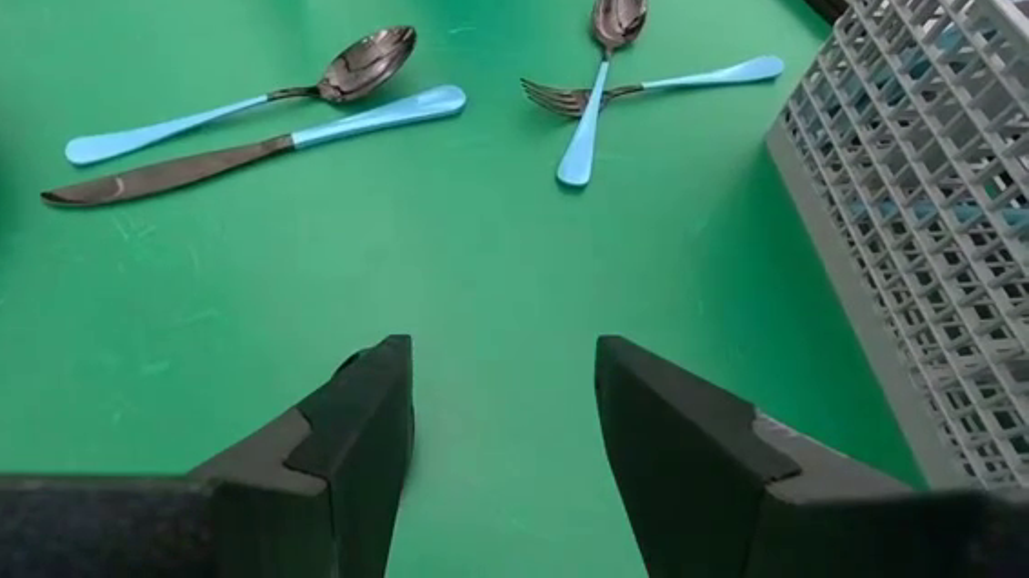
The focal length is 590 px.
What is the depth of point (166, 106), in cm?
33.8
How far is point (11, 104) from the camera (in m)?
0.34
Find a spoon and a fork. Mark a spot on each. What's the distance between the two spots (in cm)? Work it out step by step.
Spoon: at (371, 59), depth ≈ 33.3 cm
Fork: at (566, 102), depth ≈ 34.3 cm
Offset across the image ≈ 11.4 cm
Depth offset = 34.3 - 33.3 = 1.0 cm
Distance = sqrt(offset across the image^2 + depth offset^2) = sqrt(11.4^2 + 1.0^2) = 11.4 cm
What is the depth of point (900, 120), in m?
0.24
